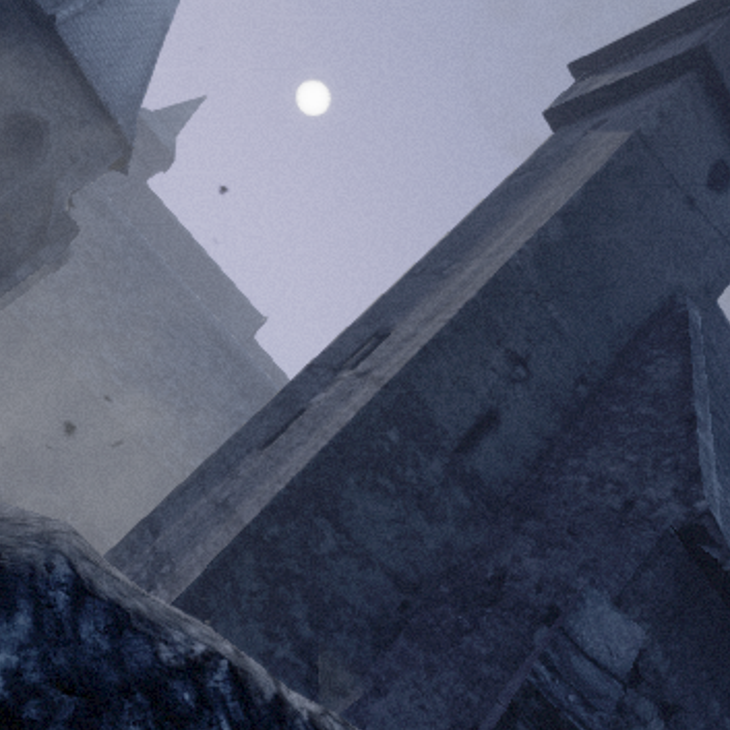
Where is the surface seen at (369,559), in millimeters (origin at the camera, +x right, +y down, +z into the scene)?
(77, 2342, 8163)

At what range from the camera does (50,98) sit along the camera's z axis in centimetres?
1240

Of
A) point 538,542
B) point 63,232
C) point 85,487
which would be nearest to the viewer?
point 538,542

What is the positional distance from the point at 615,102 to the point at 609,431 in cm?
661

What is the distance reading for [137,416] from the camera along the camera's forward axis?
1053 inches

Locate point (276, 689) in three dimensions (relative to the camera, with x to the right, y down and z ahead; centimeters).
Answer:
(-21, 79, 167)

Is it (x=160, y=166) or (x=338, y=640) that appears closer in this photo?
(x=338, y=640)

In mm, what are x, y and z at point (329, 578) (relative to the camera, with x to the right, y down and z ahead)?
(-390, 2498, 7971)

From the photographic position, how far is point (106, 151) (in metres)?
13.8

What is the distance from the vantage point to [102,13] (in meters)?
12.8

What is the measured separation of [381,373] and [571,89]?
8353 mm

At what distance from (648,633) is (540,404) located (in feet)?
10.6

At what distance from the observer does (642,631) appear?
6.41m

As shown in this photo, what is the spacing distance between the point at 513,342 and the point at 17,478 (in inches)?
600

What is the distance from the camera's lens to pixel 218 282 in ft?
149

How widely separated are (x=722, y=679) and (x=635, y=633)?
1840 millimetres

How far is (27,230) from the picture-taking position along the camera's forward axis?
13.0 m

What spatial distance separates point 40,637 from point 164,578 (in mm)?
7053

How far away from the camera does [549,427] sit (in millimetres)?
9180

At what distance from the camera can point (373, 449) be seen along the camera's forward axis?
8.12 meters

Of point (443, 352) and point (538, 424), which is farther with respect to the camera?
point (538, 424)

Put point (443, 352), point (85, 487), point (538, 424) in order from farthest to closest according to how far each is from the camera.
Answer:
point (85, 487) > point (538, 424) > point (443, 352)
